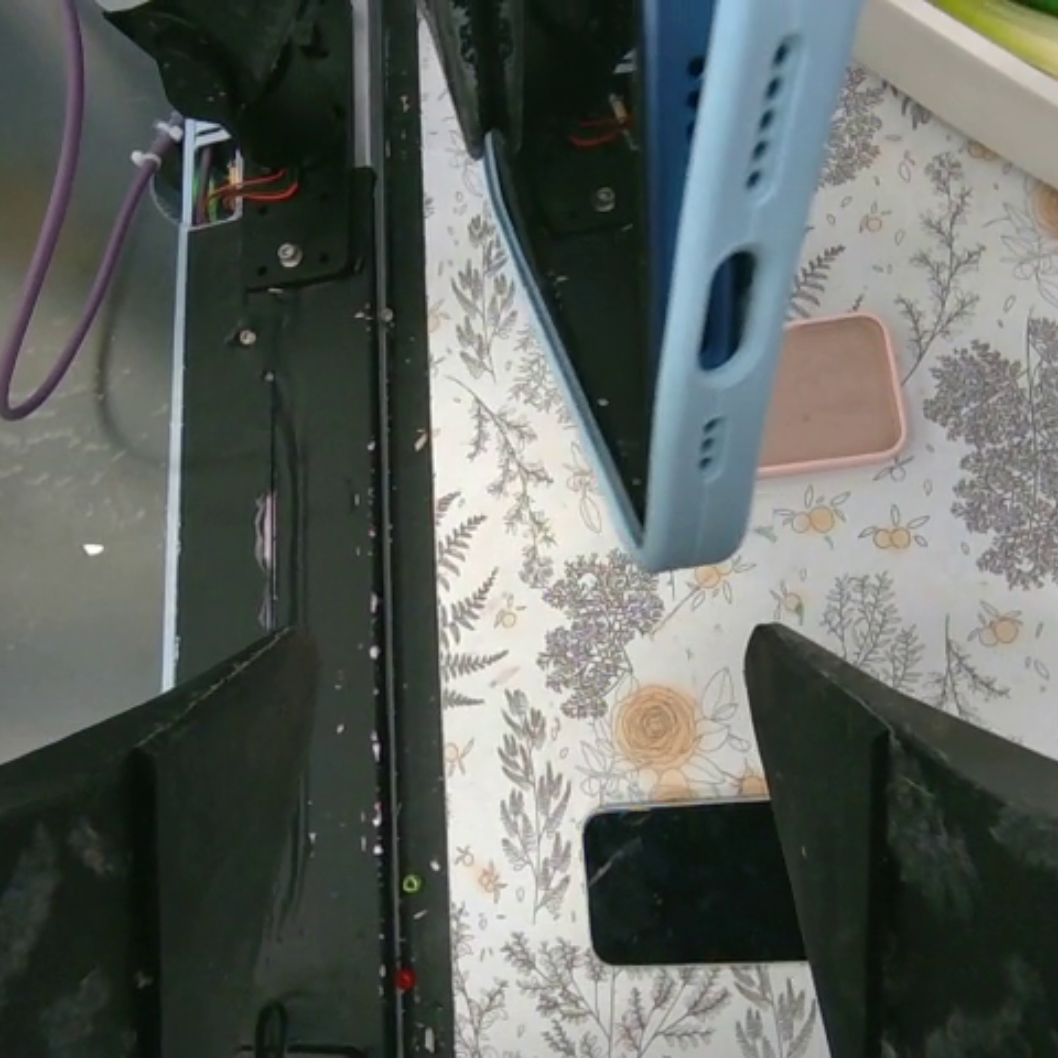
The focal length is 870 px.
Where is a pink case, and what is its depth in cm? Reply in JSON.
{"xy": [825, 393], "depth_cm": 42.3}
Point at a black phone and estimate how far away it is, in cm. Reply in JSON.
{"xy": [693, 882], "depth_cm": 39.1}
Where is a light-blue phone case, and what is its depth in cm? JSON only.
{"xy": [726, 287], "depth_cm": 7.7}
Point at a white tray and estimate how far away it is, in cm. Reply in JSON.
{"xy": [1012, 133], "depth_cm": 39.4}
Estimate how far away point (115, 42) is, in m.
0.584
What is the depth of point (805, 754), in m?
0.116
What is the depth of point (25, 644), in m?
0.505
